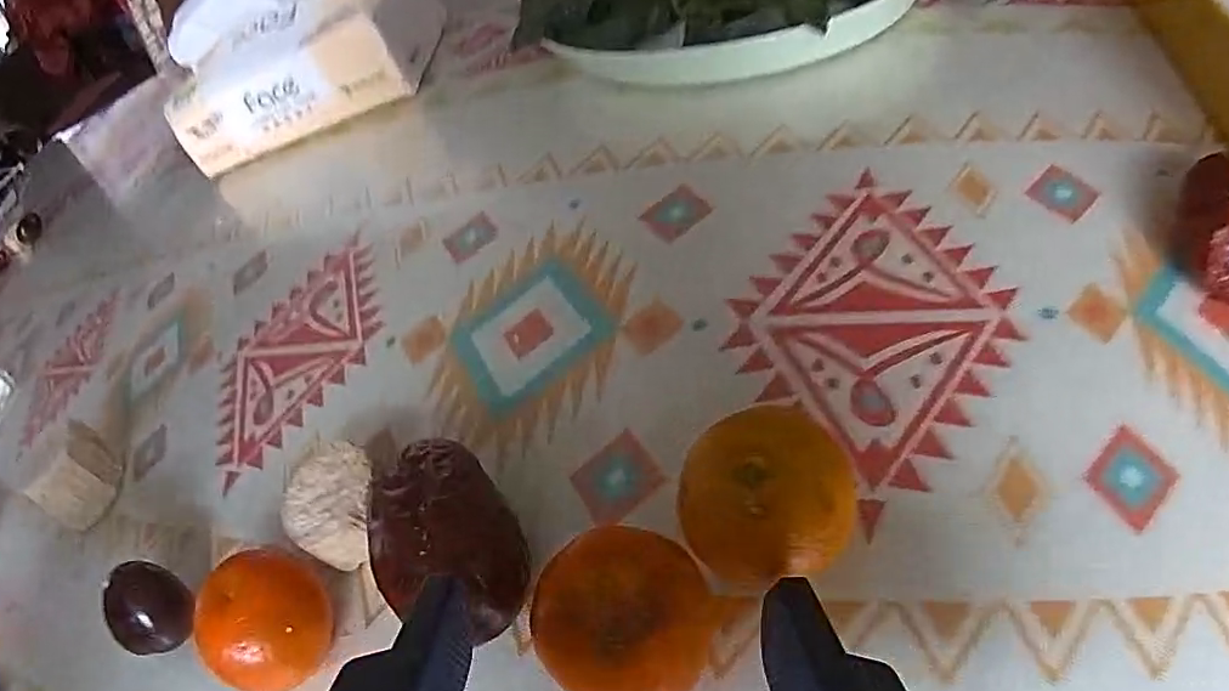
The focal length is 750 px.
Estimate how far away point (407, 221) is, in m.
0.26
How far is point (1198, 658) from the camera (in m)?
0.10
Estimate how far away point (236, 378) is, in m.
0.24
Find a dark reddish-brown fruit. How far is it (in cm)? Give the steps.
Position in the image: (437, 516)
Edges: (380, 589), (507, 504)
Size in pixels = √((507 − 380)² + (589 − 504)²) = 153 px
Physical size ≈ 3.2 cm
Distance from the camera = focal length × physical size ÷ size in pixels = 750 × 3.2 ÷ 153 = 15.7 cm
